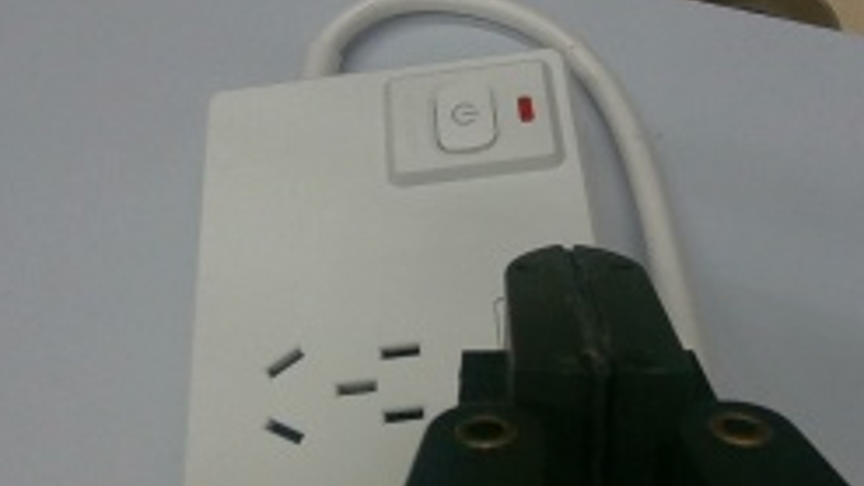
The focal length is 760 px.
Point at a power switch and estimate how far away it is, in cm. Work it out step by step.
Position in the image: (463, 99)
Edges: (435, 117), (494, 117)
Size in the image = 494 - 435 = 59 px
True size: about 1.3 cm
Depth = focal length * true size / size in the image = 760 * 1.3 / 59 = 16.7 cm
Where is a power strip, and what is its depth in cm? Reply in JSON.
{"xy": [393, 176], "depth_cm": 16.6}
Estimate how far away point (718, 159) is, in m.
0.191
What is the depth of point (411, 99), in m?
0.173
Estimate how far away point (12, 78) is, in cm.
21.8
